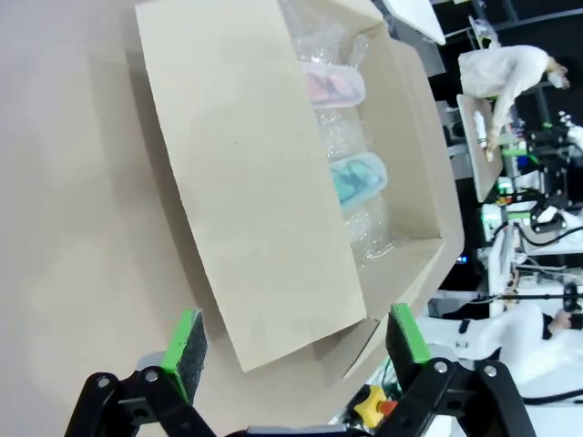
### Tell me which of the spot at pixel <547, 44> and the spot at pixel <238, 340> is more distant from the lens.
The spot at pixel <547, 44>

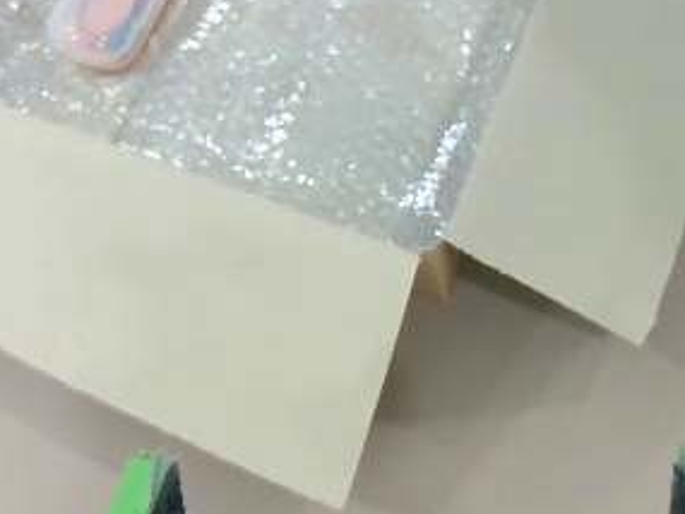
### Tell me which of the spot at pixel <638, 236> and the spot at pixel <73, 94> is more distant from the lens.
The spot at pixel <73, 94>

